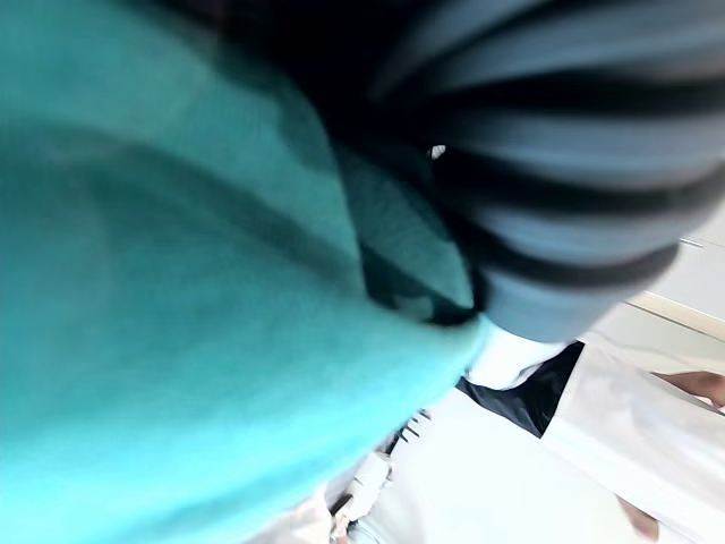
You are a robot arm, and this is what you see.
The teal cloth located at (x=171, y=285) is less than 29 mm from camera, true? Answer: nope
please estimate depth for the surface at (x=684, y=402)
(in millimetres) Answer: 864
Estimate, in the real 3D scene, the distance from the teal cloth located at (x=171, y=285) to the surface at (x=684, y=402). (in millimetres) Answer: 1197
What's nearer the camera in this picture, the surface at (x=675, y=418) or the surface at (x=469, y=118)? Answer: surface at (x=469, y=118)
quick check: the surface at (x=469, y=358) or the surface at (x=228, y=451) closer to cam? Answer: surface at (x=228, y=451)
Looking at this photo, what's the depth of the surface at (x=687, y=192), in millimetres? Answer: 63
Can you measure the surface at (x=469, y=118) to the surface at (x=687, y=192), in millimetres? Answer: 42
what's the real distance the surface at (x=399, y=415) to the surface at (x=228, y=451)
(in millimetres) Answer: 38
